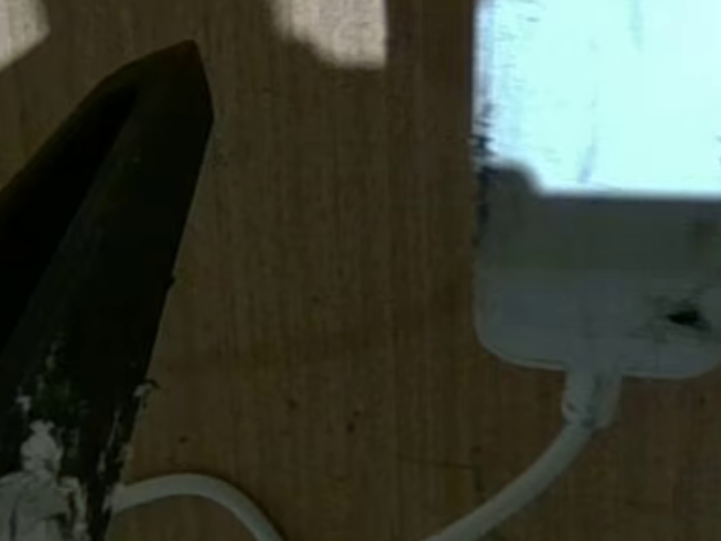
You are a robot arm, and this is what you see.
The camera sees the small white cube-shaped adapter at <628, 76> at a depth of 4.7 inches.
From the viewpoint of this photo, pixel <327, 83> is 7.3 inches away.
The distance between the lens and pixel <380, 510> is 8.3 inches.
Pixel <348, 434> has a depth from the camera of 8.2 inches.
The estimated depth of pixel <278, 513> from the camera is 8.5 inches.
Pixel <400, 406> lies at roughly 8.0 inches from the camera.
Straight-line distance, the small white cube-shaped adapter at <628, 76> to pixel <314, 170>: 3.1 inches.
